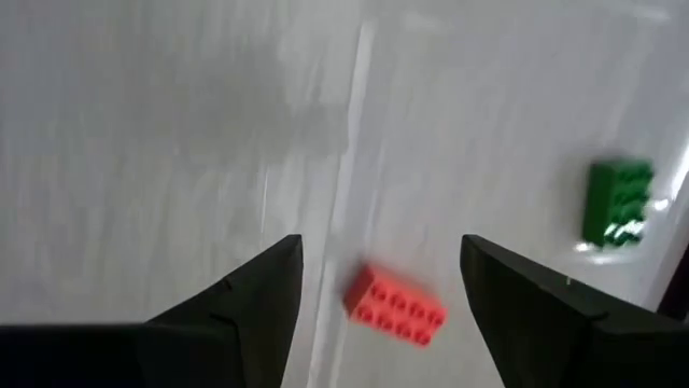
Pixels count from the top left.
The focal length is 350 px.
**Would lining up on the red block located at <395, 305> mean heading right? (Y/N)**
Y

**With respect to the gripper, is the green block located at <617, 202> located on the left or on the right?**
right

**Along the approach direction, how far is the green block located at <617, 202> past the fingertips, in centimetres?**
13.0 cm

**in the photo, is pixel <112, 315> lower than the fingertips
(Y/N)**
Y

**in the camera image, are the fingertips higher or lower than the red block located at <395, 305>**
higher

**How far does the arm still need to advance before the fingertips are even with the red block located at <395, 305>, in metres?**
0.090 m

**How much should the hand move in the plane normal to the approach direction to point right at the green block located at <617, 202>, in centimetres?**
right 18.0 cm, then down 3.4 cm

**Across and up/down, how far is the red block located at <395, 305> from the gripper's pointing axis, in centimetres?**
right 2.2 cm, then down 9.1 cm

